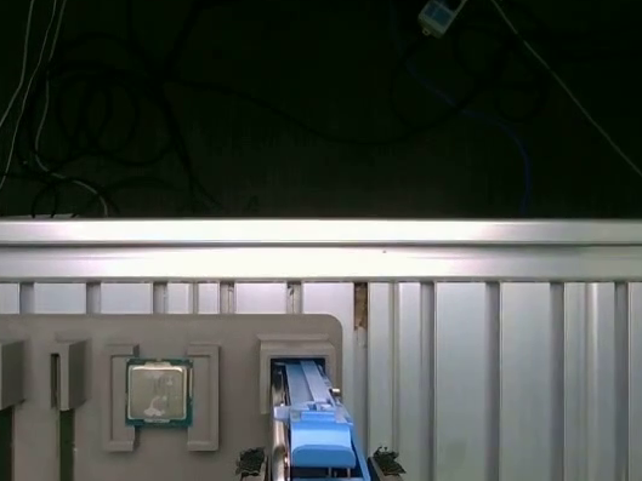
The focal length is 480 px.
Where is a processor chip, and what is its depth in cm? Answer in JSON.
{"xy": [157, 382], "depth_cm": 26.5}
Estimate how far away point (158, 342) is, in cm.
27.5
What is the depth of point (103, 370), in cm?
26.9
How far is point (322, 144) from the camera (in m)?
1.12
